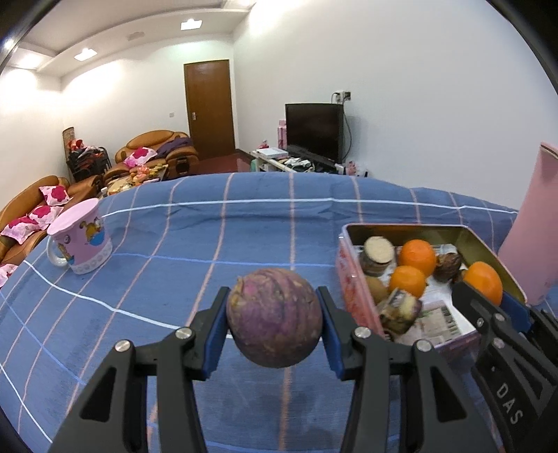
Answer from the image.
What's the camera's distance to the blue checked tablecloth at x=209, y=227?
Roughly 27.9 centimeters.
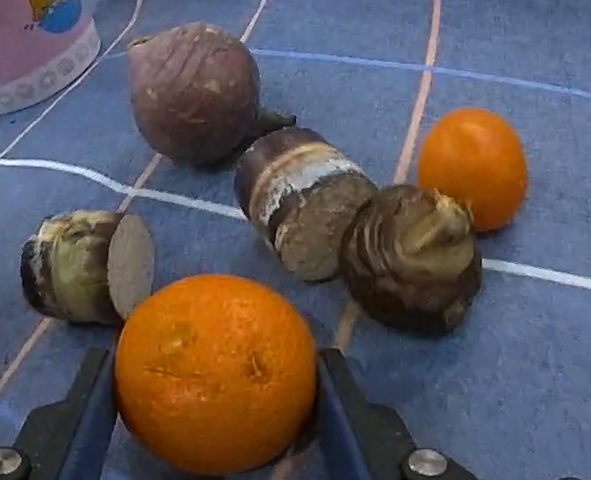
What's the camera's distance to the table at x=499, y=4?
Roughly 21.1 centimeters.
